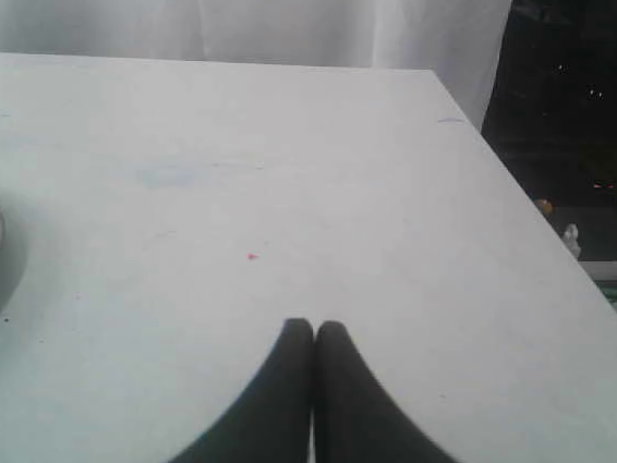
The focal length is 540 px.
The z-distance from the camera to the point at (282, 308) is 108 mm.
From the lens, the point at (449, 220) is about 449 mm away.
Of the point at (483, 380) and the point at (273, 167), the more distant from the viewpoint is the point at (273, 167).
